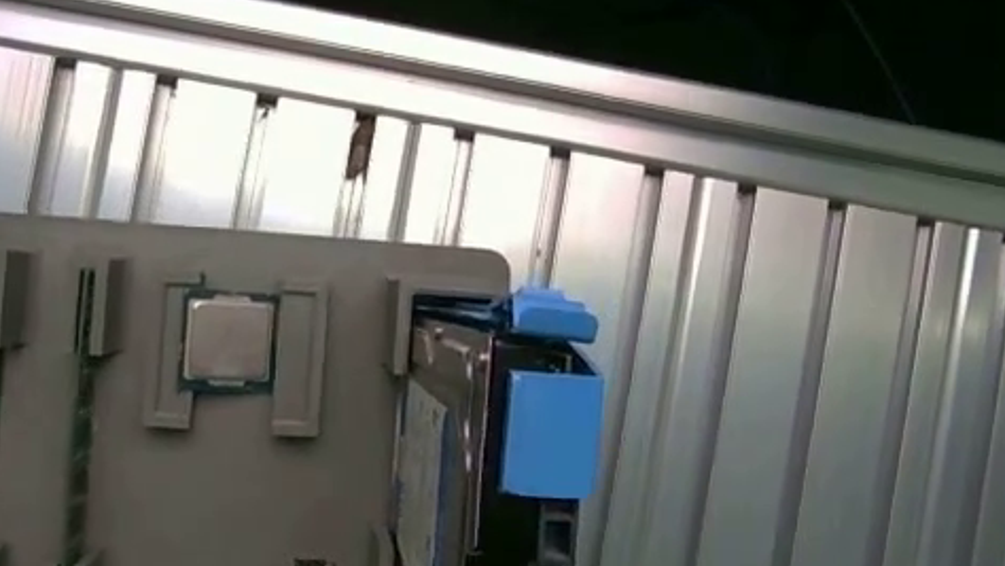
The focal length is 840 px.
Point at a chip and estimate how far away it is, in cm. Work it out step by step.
Location: (227, 340)
Opposite edges: (225, 387), (230, 296)
Span in pixels = sqrt((230 - 225)^2 + (387 - 296)^2) = 91 px
Physical span: about 3.4 cm
Distance from the camera = focal length * physical span / span in pixels = 840 * 3.4 / 91 = 31.4 cm
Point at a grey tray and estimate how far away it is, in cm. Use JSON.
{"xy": [259, 539], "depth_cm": 32.1}
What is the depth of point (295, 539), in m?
0.322
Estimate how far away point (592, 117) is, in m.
0.343
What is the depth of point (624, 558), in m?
0.341
